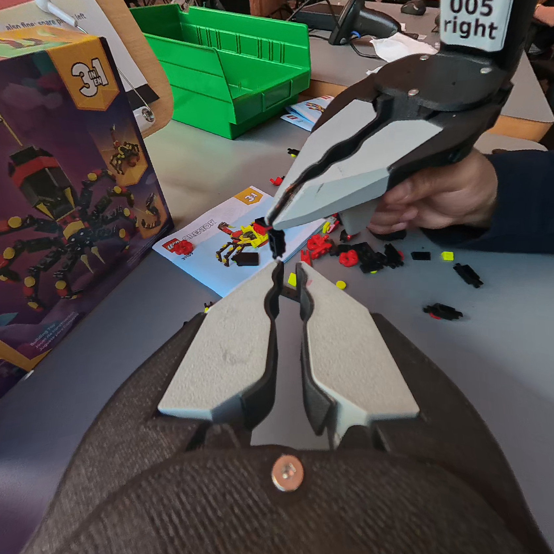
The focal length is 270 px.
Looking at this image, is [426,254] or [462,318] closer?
[462,318]

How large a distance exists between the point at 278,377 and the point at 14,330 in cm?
15.9

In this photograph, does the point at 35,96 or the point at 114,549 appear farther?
the point at 35,96

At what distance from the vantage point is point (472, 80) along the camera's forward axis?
149mm

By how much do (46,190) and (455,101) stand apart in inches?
9.07

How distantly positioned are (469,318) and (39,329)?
0.31 metres

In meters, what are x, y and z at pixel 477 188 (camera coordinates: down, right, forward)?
(-0.066, 0.153, 0.194)

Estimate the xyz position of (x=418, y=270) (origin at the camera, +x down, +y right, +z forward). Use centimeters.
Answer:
(-0.5, 13.1, 23.6)

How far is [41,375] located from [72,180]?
0.12 metres

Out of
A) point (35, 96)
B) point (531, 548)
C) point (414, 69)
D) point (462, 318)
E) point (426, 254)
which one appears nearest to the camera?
point (531, 548)

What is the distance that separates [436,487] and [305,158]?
0.15 metres

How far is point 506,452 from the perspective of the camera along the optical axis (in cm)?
14.3

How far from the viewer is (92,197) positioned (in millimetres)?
184

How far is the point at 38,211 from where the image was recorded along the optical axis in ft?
0.52

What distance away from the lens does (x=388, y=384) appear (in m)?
0.07

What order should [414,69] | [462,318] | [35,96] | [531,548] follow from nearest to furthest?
[531,548] < [35,96] < [414,69] < [462,318]

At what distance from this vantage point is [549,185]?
0.737 feet

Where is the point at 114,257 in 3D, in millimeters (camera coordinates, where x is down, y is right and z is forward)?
(-14, -124, 214)

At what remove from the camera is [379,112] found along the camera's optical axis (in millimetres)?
170

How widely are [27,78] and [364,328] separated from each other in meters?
0.19

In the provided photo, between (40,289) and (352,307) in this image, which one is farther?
(40,289)

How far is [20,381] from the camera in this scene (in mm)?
176

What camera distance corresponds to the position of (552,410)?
0.515 feet
